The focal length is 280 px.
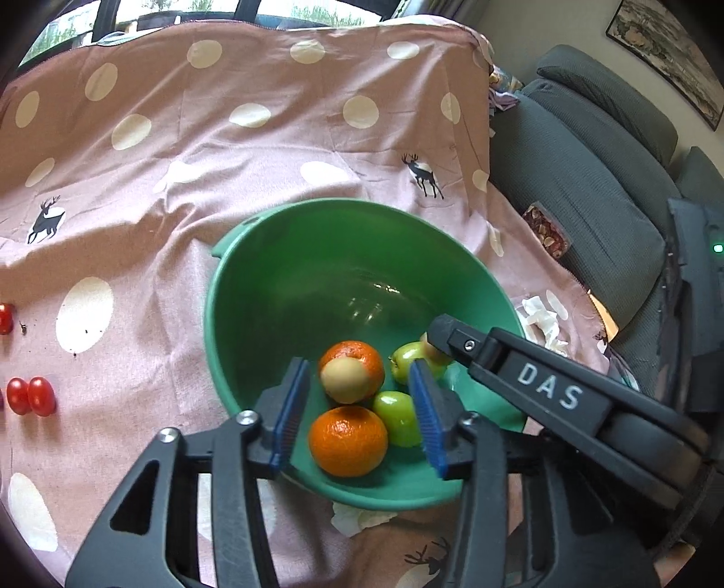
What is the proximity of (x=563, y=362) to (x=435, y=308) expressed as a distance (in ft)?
0.621

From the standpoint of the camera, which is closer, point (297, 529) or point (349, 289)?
point (297, 529)

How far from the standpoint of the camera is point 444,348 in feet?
0.443

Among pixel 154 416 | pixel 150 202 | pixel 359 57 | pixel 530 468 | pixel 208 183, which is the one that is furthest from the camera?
pixel 359 57

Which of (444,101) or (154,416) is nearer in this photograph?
(154,416)

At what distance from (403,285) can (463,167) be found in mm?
404

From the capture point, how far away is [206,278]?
0.174 meters

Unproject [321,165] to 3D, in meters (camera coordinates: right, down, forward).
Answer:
(-0.061, -0.189, 0.369)

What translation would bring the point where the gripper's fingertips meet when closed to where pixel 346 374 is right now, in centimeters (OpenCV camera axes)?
(-1.0, 1.3, 3.3)

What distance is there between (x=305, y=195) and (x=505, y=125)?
2.064ft

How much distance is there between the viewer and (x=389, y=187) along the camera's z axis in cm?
41.1

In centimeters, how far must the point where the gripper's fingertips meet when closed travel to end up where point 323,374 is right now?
4.8

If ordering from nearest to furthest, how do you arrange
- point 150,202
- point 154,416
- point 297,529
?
point 297,529 → point 154,416 → point 150,202

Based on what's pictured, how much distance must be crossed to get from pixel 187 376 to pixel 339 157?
38.1cm

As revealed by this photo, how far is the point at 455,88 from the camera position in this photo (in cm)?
43.3

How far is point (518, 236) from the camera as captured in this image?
1.693 feet

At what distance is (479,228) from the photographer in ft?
1.414

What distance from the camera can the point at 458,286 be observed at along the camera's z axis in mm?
226

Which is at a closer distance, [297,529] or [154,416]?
[297,529]

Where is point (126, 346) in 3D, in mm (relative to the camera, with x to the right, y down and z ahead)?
(-176, 37, 148)

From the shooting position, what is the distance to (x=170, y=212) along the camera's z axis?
192 mm

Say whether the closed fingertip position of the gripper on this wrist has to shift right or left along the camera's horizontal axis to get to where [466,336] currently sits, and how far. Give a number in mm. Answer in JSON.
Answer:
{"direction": "right", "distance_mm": 48}

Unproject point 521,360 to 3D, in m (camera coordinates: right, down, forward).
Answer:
(0.045, 0.018, 0.067)

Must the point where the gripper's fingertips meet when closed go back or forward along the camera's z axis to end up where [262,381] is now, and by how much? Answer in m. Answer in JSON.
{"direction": "forward", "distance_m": 0.035}

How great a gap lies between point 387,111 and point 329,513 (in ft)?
1.868

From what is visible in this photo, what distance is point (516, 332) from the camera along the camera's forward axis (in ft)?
0.604

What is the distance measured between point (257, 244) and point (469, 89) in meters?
0.582
